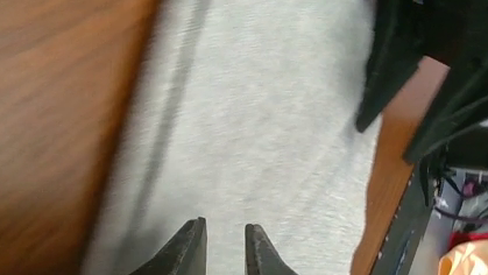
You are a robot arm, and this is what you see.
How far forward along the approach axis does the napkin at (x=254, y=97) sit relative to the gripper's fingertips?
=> Approximately 7.7 centimetres.
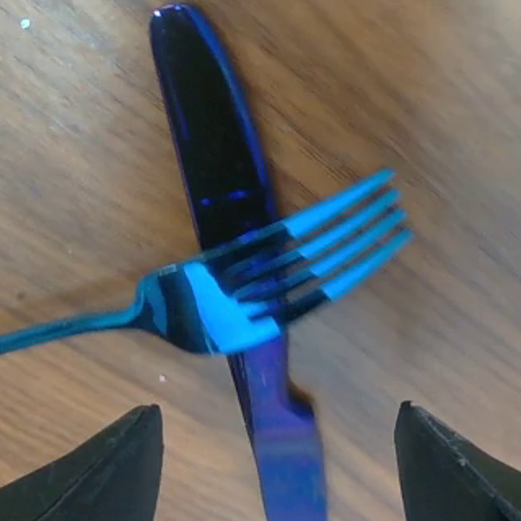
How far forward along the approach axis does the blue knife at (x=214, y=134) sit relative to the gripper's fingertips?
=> Approximately 2.6 centimetres.
